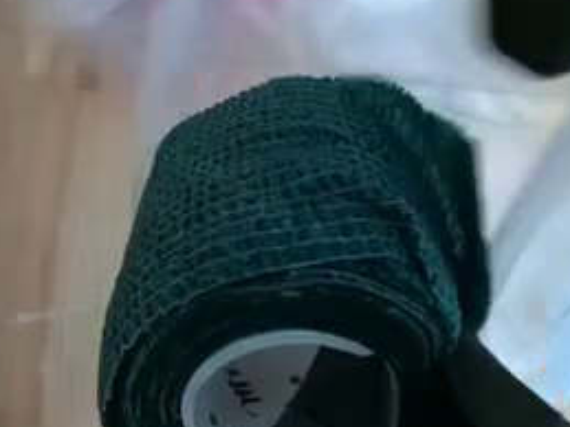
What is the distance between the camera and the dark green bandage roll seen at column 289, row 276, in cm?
Depth: 8.8 cm.

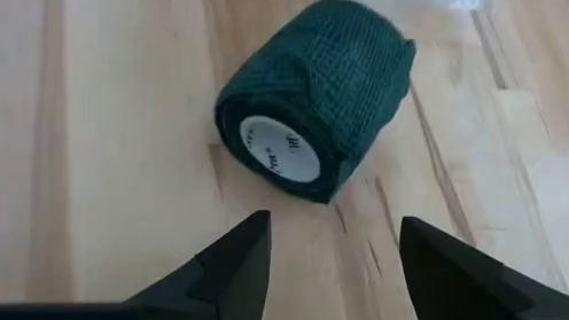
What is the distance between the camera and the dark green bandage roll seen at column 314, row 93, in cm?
Depth: 10.1 cm.

